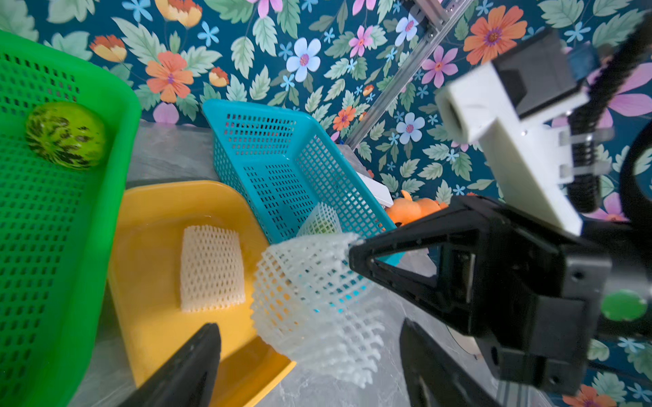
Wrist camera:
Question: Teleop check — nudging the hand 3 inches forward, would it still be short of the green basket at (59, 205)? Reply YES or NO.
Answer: YES.

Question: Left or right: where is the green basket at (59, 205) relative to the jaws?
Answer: The answer is left.

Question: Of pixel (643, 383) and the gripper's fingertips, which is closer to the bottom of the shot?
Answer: Pixel (643, 383) is nearer the bottom of the shot than the gripper's fingertips.

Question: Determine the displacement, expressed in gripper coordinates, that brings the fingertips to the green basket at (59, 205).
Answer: It's 11.6 inches to the left, 1.2 inches down and 6.8 inches forward.

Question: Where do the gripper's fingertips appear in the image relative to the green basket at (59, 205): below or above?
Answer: The gripper's fingertips appear below the green basket at (59, 205) in the image.

